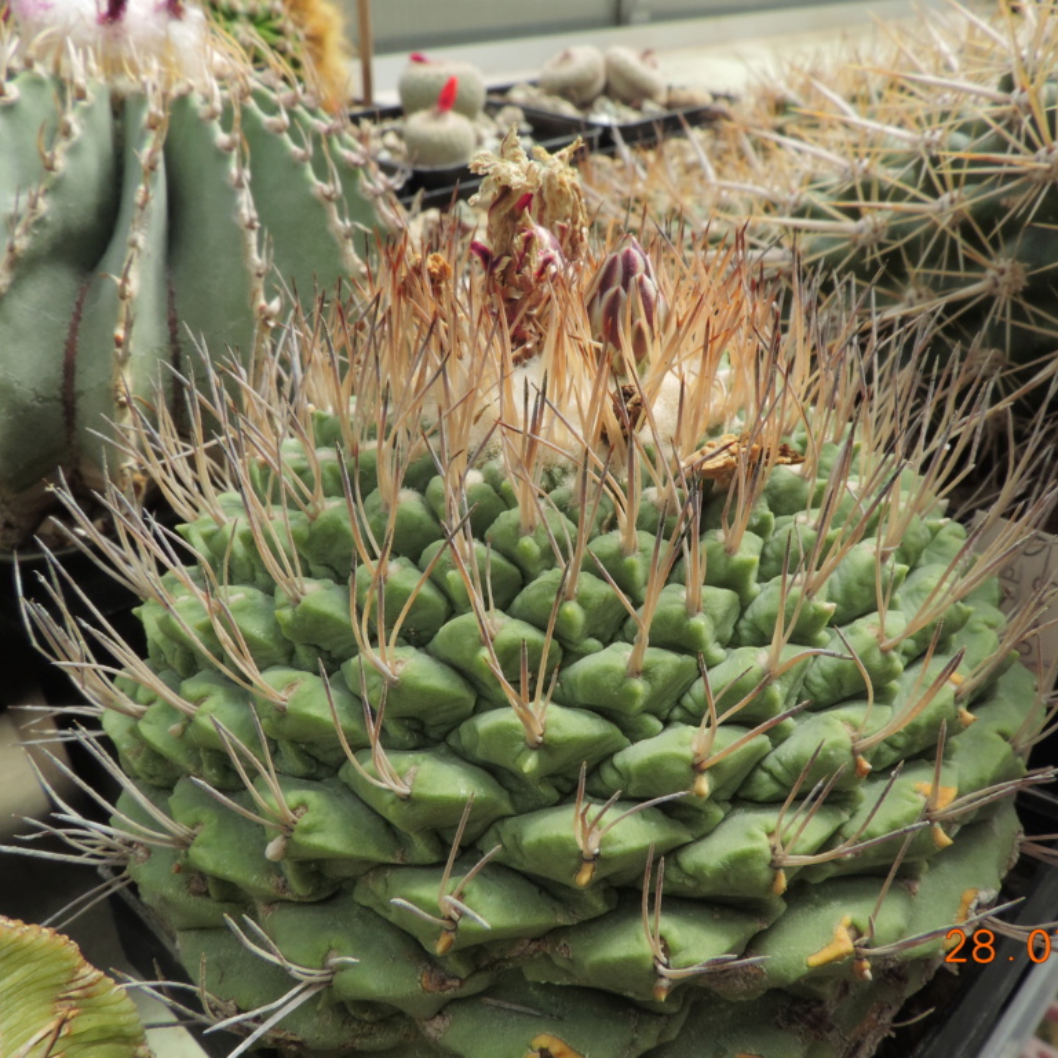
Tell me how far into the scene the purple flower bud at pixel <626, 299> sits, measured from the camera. 231 mm.
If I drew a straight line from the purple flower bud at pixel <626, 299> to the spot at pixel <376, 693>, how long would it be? My estimate is 64 mm.
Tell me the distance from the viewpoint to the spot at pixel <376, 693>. It's roughly 219 mm from the lens.
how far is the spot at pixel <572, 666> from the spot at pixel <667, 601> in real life My estimate is 15 mm.
